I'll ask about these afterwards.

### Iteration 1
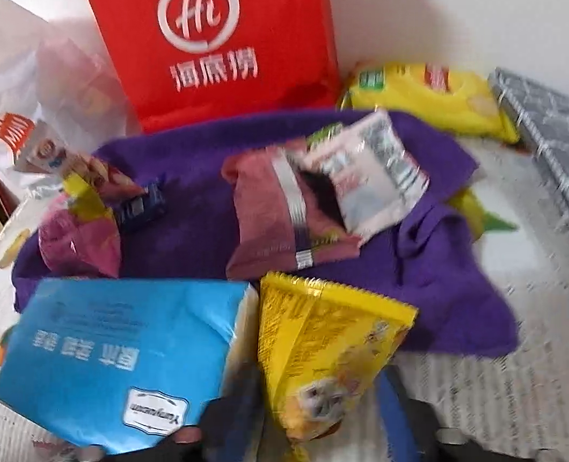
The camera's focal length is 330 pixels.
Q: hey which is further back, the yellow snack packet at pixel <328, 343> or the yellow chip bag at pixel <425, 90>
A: Out of the yellow snack packet at pixel <328, 343> and the yellow chip bag at pixel <425, 90>, the one further from the camera is the yellow chip bag.
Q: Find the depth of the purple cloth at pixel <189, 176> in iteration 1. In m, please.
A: In camera coordinates, the purple cloth at pixel <189, 176> in iteration 1 has a depth of 0.311 m.

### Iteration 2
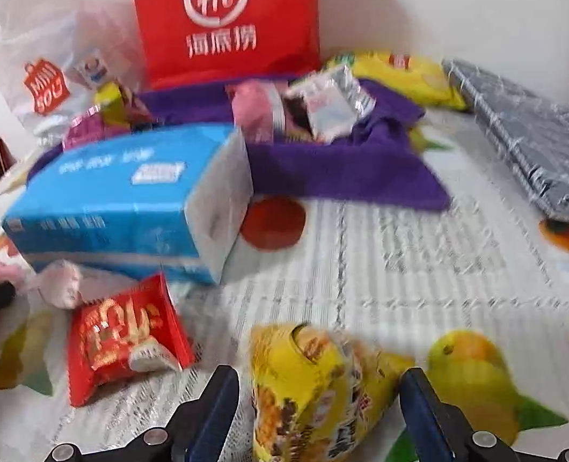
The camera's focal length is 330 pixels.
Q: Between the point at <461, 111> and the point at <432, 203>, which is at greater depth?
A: Between the point at <432, 203> and the point at <461, 111>, the one that lies farther from the camera is the point at <461, 111>.

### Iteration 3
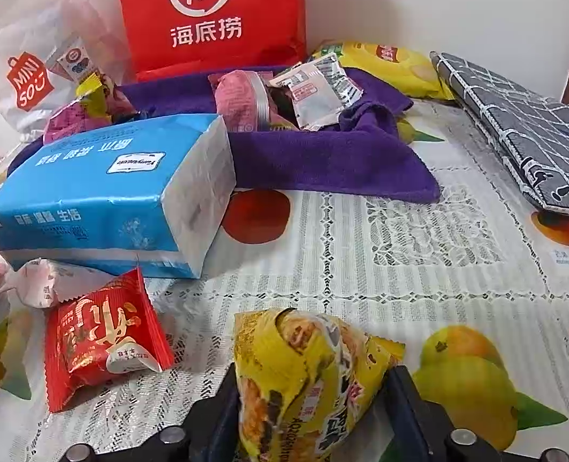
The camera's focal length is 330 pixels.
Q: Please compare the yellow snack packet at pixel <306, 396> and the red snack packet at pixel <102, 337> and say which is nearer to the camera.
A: Comparing the yellow snack packet at pixel <306, 396> with the red snack packet at pixel <102, 337>, the nearer to the camera is the yellow snack packet.
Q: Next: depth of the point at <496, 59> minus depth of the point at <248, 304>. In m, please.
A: Relative to the point at <248, 304>, the point at <496, 59> is further back by 0.250 m.
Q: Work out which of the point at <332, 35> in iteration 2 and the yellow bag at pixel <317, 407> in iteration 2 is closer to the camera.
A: Between the point at <332, 35> in iteration 2 and the yellow bag at pixel <317, 407> in iteration 2, the one closer to the camera is the yellow bag at pixel <317, 407> in iteration 2.
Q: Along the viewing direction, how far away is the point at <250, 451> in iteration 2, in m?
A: From the lens, the point at <250, 451> in iteration 2 is about 0.100 m away.

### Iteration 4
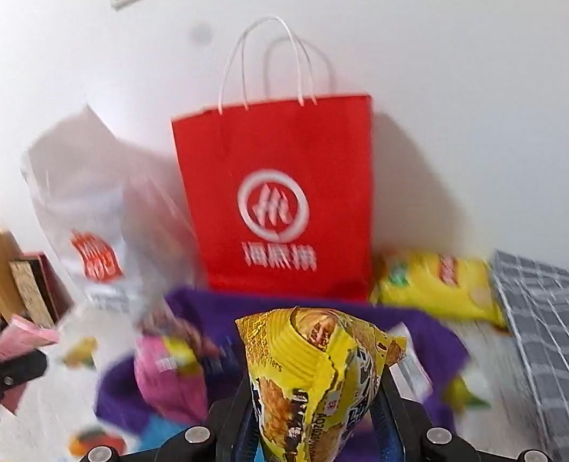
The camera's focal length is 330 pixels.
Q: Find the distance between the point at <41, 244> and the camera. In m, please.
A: From the viewpoint of this photo, the point at <41, 244> is 0.702 m away.
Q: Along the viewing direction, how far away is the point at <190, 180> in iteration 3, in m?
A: The point at <190, 180> in iteration 3 lies at roughly 0.146 m from the camera.

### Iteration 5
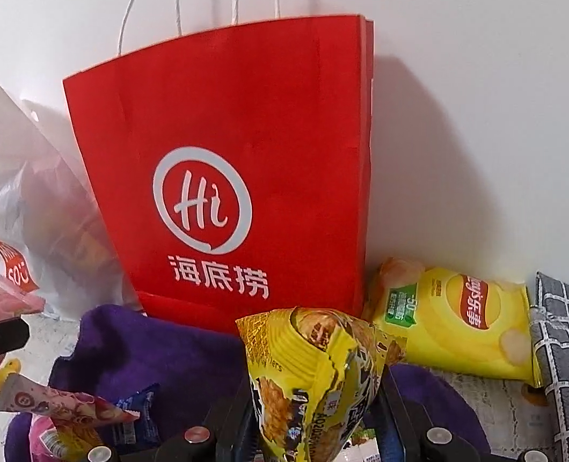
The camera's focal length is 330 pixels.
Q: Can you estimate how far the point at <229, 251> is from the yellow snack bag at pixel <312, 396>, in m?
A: A string stretched from the yellow snack bag at pixel <312, 396> to the point at <229, 251> would measure 0.181 m.
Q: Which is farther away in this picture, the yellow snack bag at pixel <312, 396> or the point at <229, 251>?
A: As for the yellow snack bag at pixel <312, 396> and the point at <229, 251>, the farther away is the point at <229, 251>.
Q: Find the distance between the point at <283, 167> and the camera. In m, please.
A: The z-distance from the camera to the point at <283, 167> is 0.193 m.
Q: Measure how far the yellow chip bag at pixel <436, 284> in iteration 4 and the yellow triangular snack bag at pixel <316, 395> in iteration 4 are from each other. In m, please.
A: The distance from the yellow chip bag at pixel <436, 284> in iteration 4 to the yellow triangular snack bag at pixel <316, 395> in iteration 4 is 0.381 m.
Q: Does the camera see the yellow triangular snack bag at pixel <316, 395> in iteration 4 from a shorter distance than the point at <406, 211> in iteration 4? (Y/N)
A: Y.
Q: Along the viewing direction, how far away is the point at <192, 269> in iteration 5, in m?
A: Seen from the camera, the point at <192, 269> in iteration 5 lies at a depth of 0.268 m.
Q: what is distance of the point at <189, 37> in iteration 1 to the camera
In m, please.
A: The point at <189, 37> in iteration 1 lies at roughly 0.273 m from the camera.
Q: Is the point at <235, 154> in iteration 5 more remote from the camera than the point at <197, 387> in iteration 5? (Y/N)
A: N.
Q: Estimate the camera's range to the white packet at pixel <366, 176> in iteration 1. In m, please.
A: Measured from the camera, the white packet at pixel <366, 176> in iteration 1 is 0.198 m away.
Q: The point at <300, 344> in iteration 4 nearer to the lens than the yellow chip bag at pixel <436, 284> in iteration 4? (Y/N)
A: Y.
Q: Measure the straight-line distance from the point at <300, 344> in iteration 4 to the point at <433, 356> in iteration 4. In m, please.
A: Measured in 3D, the distance from the point at <300, 344> in iteration 4 to the point at <433, 356> in iteration 4 is 0.295 m.
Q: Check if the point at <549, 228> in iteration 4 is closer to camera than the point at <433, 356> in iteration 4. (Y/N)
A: N.
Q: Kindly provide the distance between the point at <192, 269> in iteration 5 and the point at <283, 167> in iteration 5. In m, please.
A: The actual distance between the point at <192, 269> in iteration 5 and the point at <283, 167> in iteration 5 is close to 0.126 m.
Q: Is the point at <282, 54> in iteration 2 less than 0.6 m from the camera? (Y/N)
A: Y.
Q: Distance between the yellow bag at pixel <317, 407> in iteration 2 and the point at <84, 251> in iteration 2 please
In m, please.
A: The distance from the yellow bag at pixel <317, 407> in iteration 2 to the point at <84, 251> in iteration 2 is 0.156 m.
